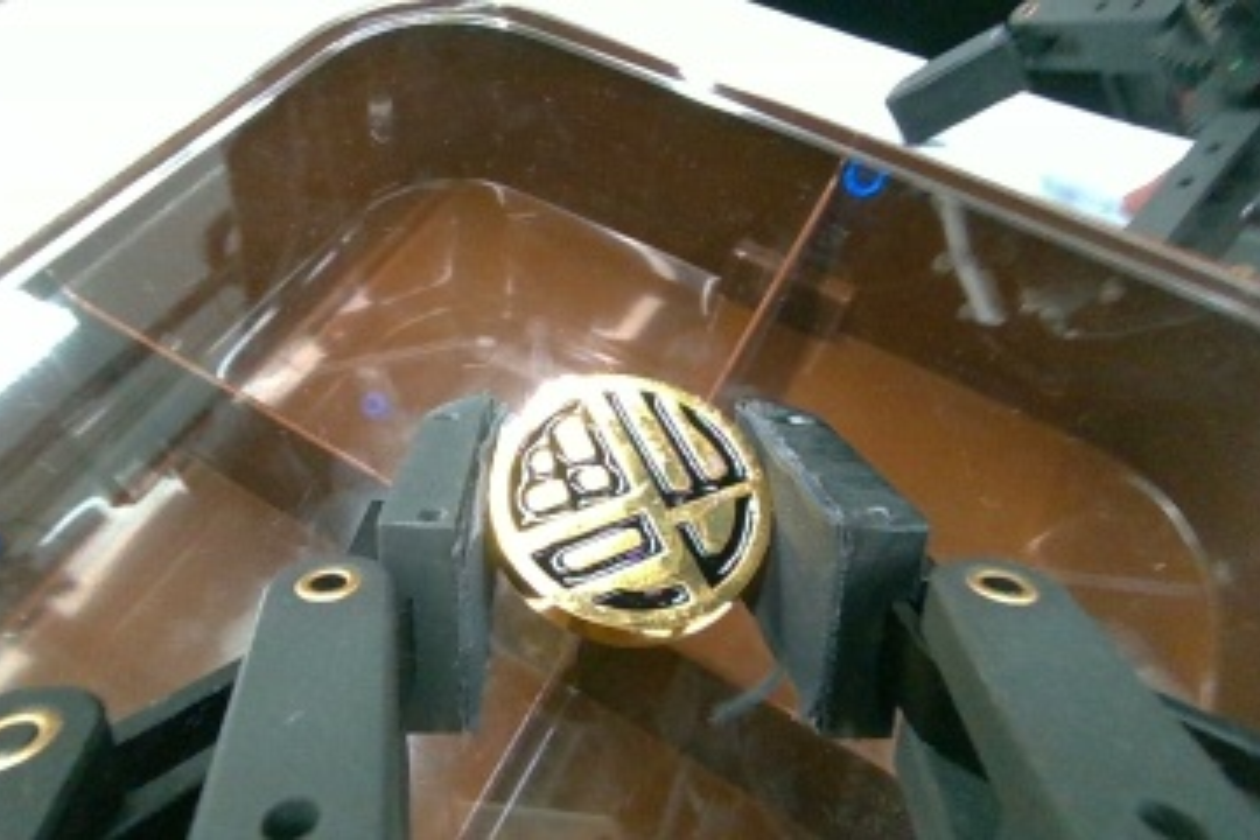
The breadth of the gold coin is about 0.034 metres.
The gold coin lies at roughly 0.089 metres from the camera.
